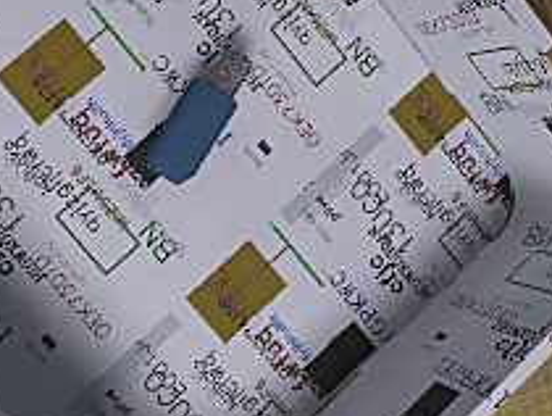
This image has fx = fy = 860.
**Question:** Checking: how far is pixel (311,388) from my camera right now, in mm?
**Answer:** 321

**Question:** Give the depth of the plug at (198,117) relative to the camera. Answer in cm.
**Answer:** 28.5

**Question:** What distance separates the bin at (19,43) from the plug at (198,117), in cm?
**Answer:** 6.5

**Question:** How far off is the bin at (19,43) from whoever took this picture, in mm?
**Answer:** 276

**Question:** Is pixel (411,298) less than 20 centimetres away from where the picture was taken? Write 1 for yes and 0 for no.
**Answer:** 0

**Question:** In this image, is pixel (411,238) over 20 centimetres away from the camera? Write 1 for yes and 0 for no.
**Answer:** 1

